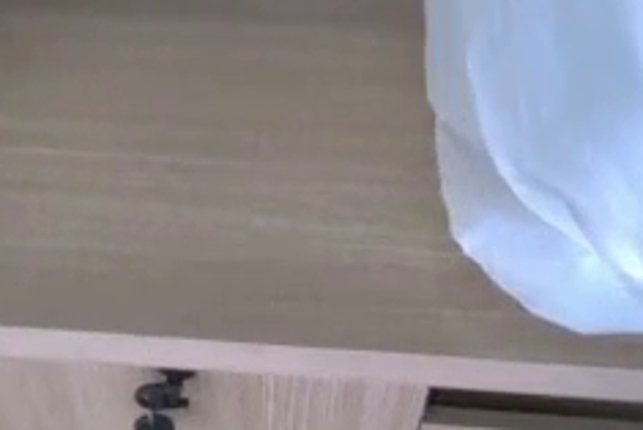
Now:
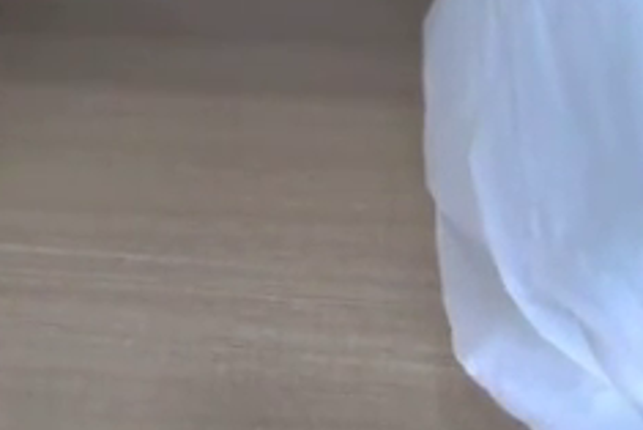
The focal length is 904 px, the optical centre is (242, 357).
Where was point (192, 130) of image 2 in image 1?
[209, 51]
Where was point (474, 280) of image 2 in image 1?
[470, 171]
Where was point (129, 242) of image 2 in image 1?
[152, 146]
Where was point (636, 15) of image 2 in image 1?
out of view
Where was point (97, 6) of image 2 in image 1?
out of view
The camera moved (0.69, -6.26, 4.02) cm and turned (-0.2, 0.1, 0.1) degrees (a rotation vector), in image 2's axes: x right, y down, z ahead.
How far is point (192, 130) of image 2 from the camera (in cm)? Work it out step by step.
Match in image 1: (209, 51)
Lens distortion: small
Corrected for the turn = (209, 51) rotated by (0.2, -0.1, -0.1) degrees = (207, 48)
Disparity in y = 48 − 130 = -82 px
Pixels from centre = 48 − 357 = -309 px
Depth = (focal length × move down − pixels from centre × move ahead) ÷ disparity = (904 × (-6.26) − (-309) × 4.02) ÷ (-82) = (-5659.04 − (-1242.18)) ÷ (-82) = -4416.86 ÷ (-82) = 53.9 cm
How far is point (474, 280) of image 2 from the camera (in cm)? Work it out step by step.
Match in image 1: (470, 171)
Lens distortion: small
Corrected for the turn = (470, 171) rotated by (0.2, -0.1, -0.1) degrees = (468, 167)
Disparity in y = 167 − 280 = -113 px
Pixels from centre = 167 − 357 = -190 px
Depth = (focal length × move down − pixels from centre × move ahead) ÷ disparity = (904 × (-6.26) − (-190) × 4.02) ÷ (-113) = (-5659.04 − (-763.8)) ÷ (-113) = -4895.24 ÷ (-113) = 43.3 cm
